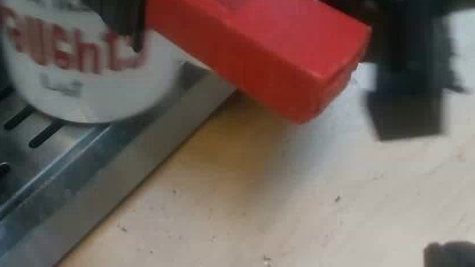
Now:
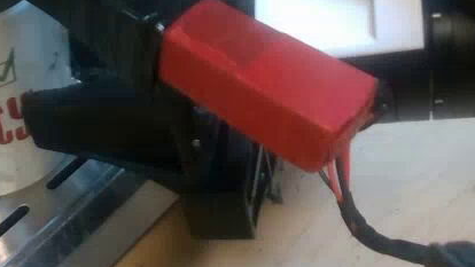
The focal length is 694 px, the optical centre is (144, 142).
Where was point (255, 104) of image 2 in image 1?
[244, 51]
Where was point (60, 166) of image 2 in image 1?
[42, 125]
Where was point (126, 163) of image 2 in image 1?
moved
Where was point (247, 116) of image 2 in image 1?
[235, 64]
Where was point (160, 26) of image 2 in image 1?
out of view
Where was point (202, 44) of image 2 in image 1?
out of view
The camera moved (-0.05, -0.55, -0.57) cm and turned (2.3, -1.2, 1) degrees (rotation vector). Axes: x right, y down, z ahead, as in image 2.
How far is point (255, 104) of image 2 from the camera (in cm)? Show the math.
Same point in image 1: (244, 51)
Lens distortion: small
Without the rotation = (244, 51) rotated by (-2.3, 1.2, -1) degrees = (257, 77)
Shift in y = 77 − 104 = -27 px
Pixels from centre = 77 − 142 = -65 px
Depth = (focal length × move down − pixels from centre × move ahead) / shift = (694 × (-0.55) − (-65) × (-0.57)) / (-27) = (-381.7 − 37.05) / (-27) = -418.75 / (-27) = 15.5 cm
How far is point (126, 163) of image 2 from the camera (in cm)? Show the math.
Same point in image 1: it moved, so can't triangulate
Depth ≈ 24.4 cm
